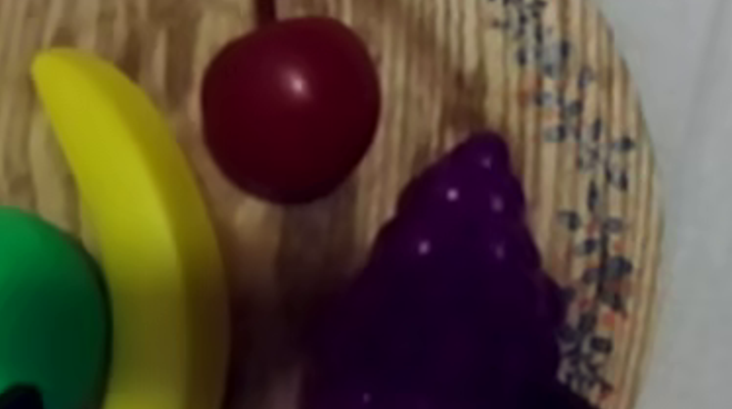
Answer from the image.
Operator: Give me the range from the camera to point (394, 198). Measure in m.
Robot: approx. 0.242 meters
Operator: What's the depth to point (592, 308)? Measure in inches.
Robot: approx. 9.1 inches
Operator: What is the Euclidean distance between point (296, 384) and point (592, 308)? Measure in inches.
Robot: approx. 3.9 inches
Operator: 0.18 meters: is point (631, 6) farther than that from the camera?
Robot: yes
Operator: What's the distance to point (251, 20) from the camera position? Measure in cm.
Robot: approx. 24.1 centimeters
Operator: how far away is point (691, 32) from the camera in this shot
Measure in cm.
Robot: approx. 24.9 centimeters
